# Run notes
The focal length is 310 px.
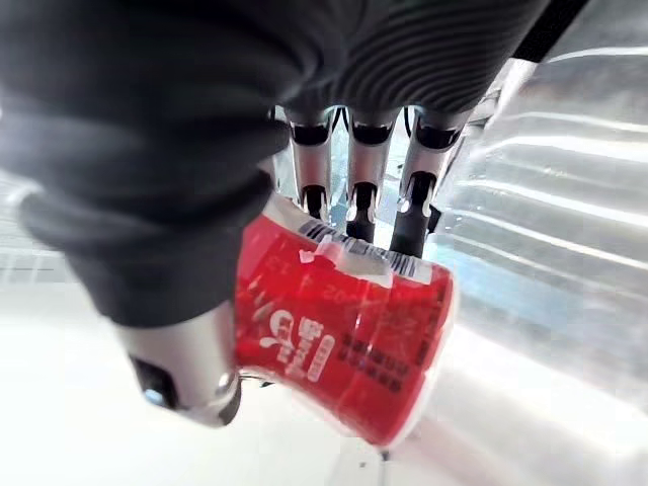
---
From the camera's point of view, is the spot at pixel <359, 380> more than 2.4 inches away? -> yes
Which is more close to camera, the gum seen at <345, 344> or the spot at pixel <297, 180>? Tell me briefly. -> The gum seen at <345, 344> is closer to the camera.
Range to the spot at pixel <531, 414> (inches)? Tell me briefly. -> Close to 11.1 inches.
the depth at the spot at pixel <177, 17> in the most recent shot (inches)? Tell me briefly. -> That's 1.5 inches.
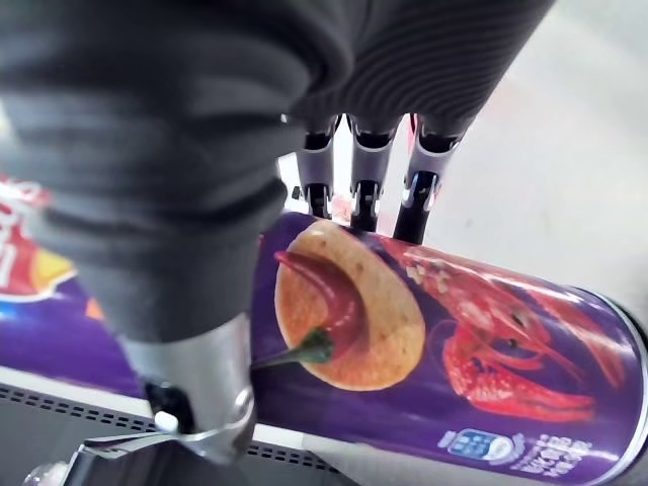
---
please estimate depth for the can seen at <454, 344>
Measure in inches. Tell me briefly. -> The camera is 3.7 inches from the can seen at <454, 344>.
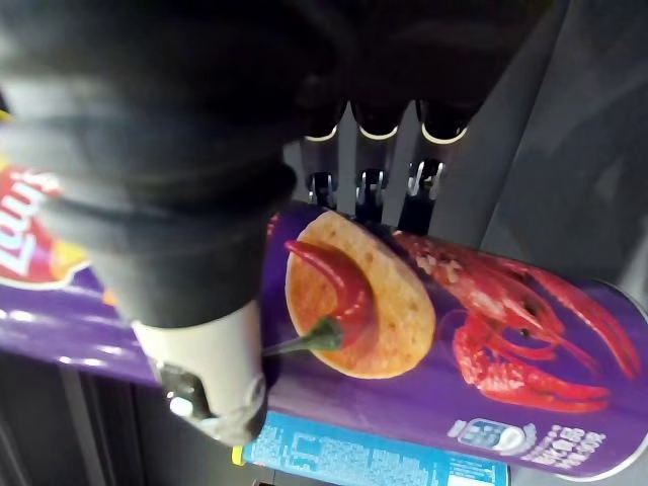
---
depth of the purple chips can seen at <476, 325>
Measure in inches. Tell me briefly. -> 3.8 inches.
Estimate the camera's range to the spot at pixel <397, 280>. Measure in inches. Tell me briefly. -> Depth: 3.8 inches.
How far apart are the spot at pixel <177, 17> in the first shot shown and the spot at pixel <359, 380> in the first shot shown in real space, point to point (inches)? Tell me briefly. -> Straight line: 3.4 inches.
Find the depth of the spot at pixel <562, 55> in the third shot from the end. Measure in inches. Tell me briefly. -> Its depth is about 10.0 inches.
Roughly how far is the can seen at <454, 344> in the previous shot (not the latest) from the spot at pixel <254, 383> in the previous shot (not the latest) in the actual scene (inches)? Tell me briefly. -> Roughly 2.4 inches.
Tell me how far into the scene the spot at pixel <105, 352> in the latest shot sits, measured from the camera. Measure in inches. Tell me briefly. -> Approximately 3.7 inches.
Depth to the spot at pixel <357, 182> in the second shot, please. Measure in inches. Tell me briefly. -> I'd say 5.6 inches.
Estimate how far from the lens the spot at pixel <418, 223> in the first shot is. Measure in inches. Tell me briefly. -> 5.7 inches.
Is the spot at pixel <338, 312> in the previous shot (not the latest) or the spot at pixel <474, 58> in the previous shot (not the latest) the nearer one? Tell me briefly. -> I'd say the spot at pixel <474, 58> in the previous shot (not the latest).
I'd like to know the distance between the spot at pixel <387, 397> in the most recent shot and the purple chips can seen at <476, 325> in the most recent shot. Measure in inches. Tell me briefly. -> Close to 1.4 inches.
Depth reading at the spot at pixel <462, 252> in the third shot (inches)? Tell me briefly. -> 4.4 inches.
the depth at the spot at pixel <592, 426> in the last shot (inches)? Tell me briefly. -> 3.8 inches, roughly.
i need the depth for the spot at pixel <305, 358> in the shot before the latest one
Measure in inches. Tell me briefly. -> 3.5 inches or so.
